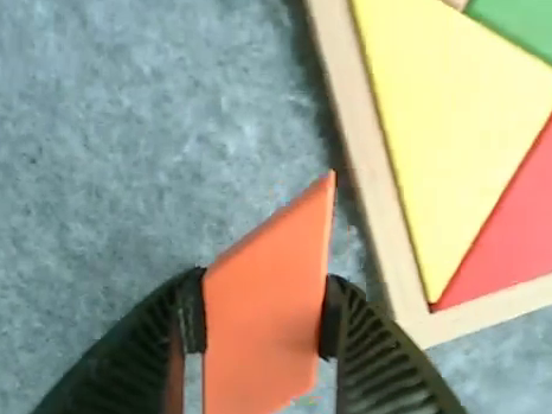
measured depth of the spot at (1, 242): 5.8in
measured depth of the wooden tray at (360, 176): 5.5in
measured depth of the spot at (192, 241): 5.9in
